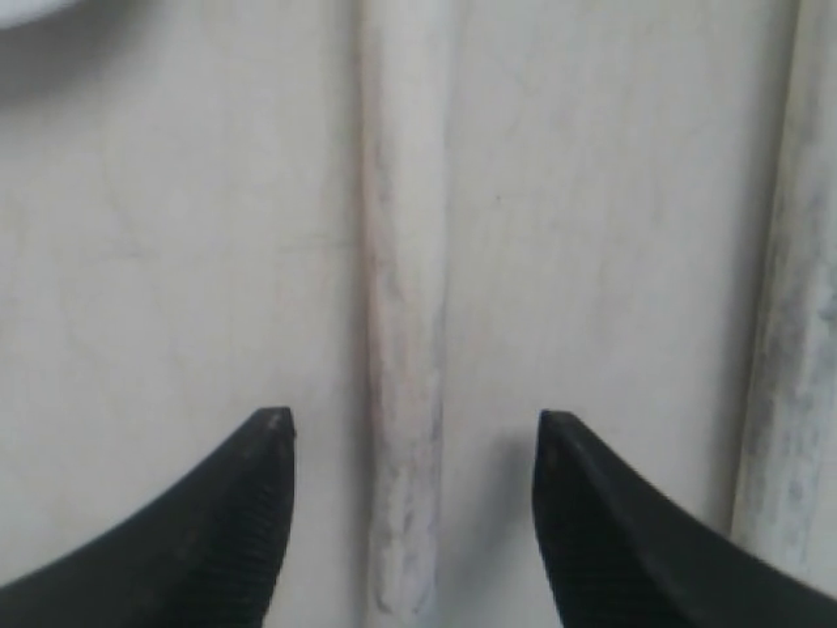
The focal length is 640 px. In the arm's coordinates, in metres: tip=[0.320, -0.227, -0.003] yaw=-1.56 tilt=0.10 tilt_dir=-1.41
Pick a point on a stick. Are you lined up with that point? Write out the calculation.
Stick: pixel (406, 59)
Going straight down, the gripper lands at: (422, 441)
Gap right in the picture: about -0.002 m
Gap up in the picture: about 0.069 m
Picture right, in the arm's axes = (cos(yaw), sin(yaw)) = (cos(-1.56), sin(-1.56)) = (0.011, -1.000)
Picture up, in the arm's axes = (-sin(yaw), cos(yaw)) = (1.000, 0.011)
Move = gap right * picture right + gap up * picture up = -0.002 * (0.011, -1.000) + 0.069 * (1.000, 0.011) = (0.069, 0.003) m
New position = tip + move = (0.320, -0.227) + (0.069, 0.003) = (0.389, -0.224) m
Distance to move = sqrt(0.069^2 + 0.003^2) = 0.069 m
Lined up (within 0.02 m)? 0.069 >= 0.02, so no
